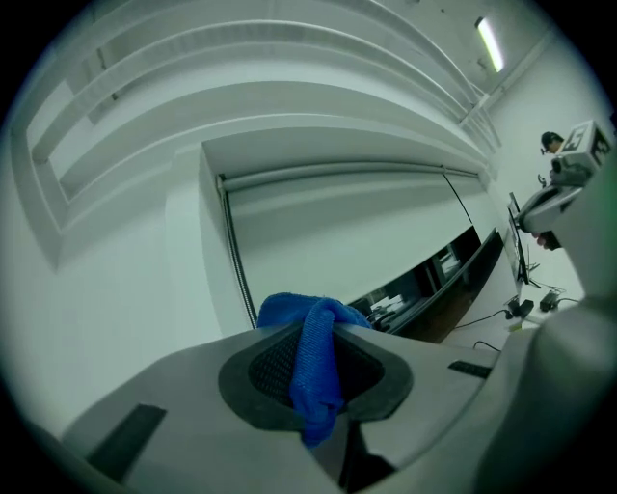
### From where the camera sits, does the surface at (194, 259) lie nearer than the surface at (429, 180)?
Yes

### From where the camera sits, does the surface at (393, 278) lie nearer than the surface at (196, 220)?
No

### From where the camera sits, does the surface at (302, 131) lie nearer than the surface at (261, 170)?
Yes

### camera to the surface at (227, 203) distance pls
Roughly is fine.
~53 cm

### Kindly provide the distance between the surface at (261, 170) and the surface at (227, 203). Roughly is fine.
~21 cm

